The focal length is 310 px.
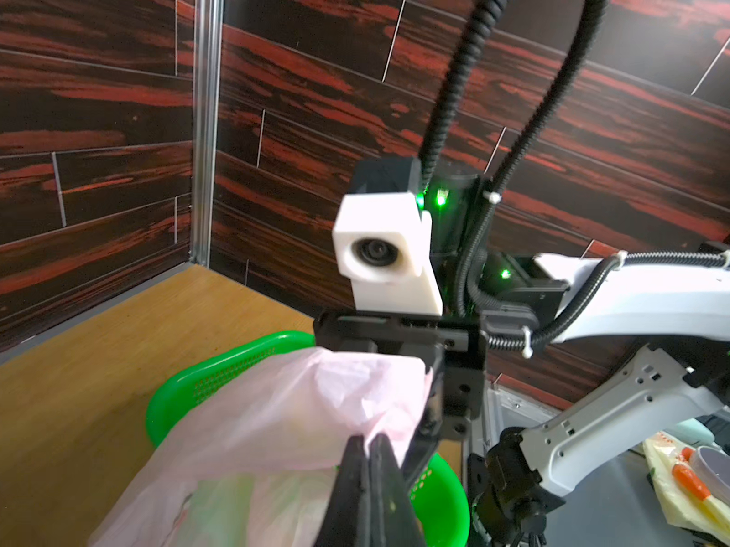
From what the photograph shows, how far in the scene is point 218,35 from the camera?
0.60 meters

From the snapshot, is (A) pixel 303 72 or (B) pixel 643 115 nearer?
(B) pixel 643 115

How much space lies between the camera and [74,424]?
409mm

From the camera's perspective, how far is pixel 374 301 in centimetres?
17.3

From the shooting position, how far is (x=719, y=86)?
0.44 metres

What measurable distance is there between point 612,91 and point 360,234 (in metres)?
0.58

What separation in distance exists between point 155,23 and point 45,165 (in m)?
0.28

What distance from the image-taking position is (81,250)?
1.734ft

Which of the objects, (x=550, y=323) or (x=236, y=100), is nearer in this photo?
(x=550, y=323)

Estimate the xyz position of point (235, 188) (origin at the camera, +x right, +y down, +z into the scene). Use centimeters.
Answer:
(-30.1, -18.5, 72.0)

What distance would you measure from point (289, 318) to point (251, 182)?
0.994ft

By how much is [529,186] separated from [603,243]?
166 millimetres

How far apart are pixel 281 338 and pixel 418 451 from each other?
389 mm

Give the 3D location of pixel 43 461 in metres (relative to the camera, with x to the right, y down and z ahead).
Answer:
(-0.387, 0.212, 0.368)

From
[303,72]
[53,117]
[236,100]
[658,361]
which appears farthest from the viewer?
[236,100]

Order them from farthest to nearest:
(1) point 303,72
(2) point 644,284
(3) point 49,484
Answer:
(1) point 303,72 > (3) point 49,484 > (2) point 644,284

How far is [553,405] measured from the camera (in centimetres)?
70.7

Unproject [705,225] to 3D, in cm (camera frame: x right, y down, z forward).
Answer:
(56.6, -7.5, 50.6)

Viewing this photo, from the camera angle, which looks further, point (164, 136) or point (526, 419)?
point (526, 419)

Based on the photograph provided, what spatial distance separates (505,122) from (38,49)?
657 millimetres

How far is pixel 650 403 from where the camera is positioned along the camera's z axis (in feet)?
0.96

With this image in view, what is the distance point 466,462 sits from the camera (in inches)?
20.98

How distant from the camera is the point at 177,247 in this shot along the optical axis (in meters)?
0.74
